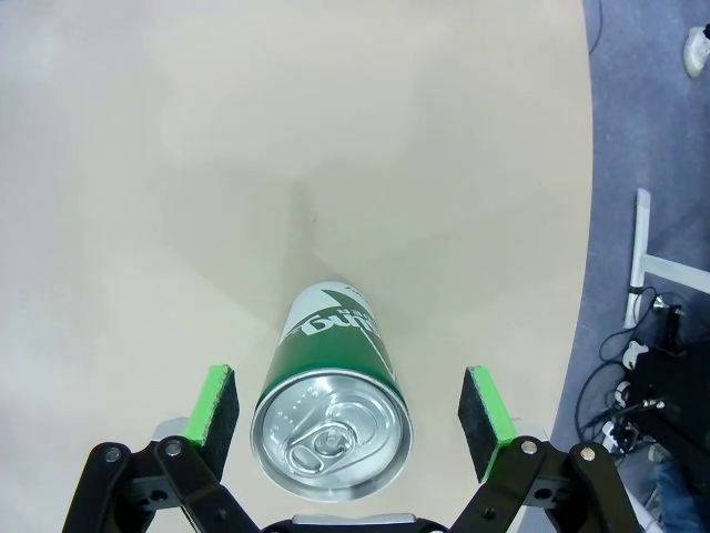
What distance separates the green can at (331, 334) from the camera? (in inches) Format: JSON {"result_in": 6}
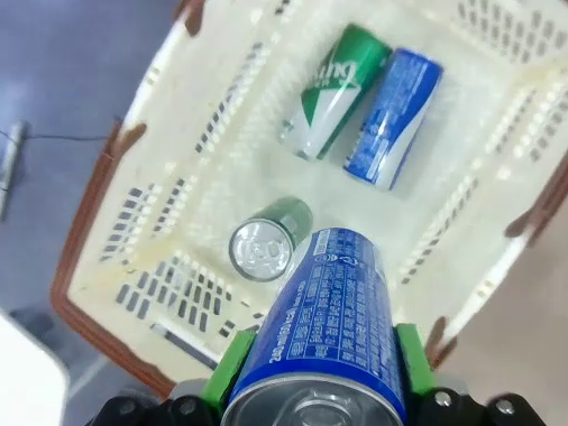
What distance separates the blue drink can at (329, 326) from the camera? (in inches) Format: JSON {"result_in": 4}
